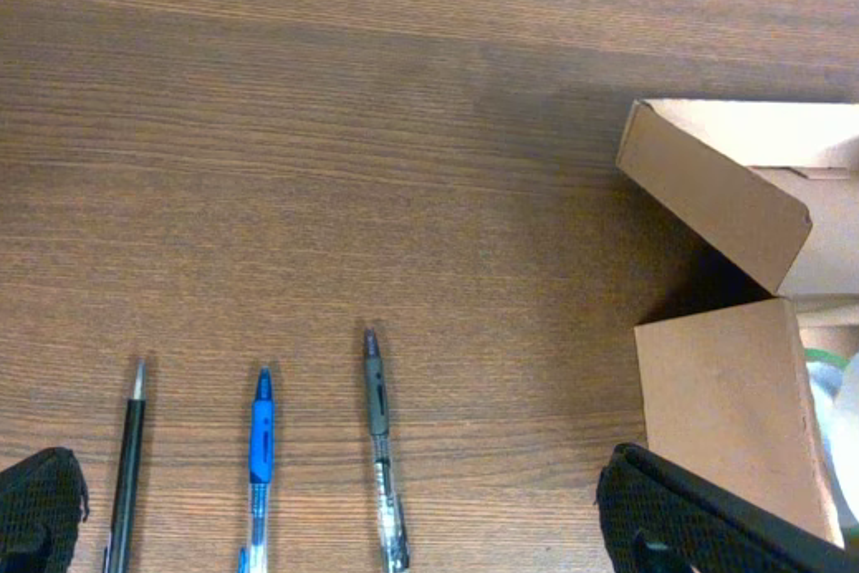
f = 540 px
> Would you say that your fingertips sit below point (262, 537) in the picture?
No.
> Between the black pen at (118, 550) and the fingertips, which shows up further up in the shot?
The fingertips.
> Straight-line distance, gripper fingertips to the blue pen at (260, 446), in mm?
190 millimeters.
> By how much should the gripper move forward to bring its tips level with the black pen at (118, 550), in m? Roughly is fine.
0.11 meters.
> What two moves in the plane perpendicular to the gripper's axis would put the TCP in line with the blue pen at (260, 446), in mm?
45 millimeters to the left; 122 millimeters down.
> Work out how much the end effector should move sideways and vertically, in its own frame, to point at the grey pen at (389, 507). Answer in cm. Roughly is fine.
2 centimeters to the right; 15 centimeters down.
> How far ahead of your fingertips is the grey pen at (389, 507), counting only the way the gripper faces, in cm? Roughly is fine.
13 centimeters.
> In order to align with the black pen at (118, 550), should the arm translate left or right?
Left.
